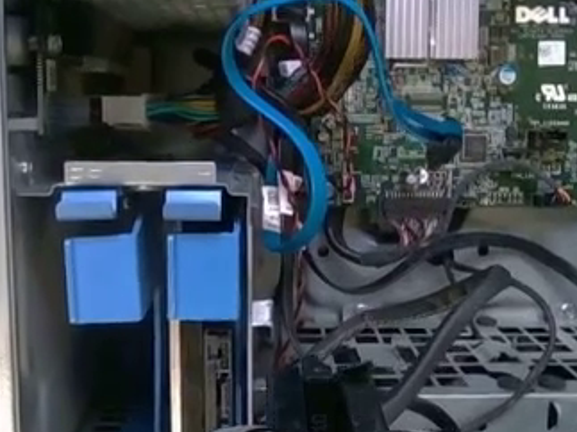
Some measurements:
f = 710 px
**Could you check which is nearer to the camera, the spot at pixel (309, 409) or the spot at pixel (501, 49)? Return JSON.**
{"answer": "spot at pixel (309, 409)"}

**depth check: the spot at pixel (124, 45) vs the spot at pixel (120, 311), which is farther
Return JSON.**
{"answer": "spot at pixel (124, 45)"}

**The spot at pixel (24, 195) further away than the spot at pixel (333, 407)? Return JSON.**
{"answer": true}

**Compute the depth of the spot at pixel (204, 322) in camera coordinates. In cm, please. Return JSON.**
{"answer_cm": 21.8}

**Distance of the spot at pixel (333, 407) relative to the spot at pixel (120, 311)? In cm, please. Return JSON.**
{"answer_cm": 8.8}

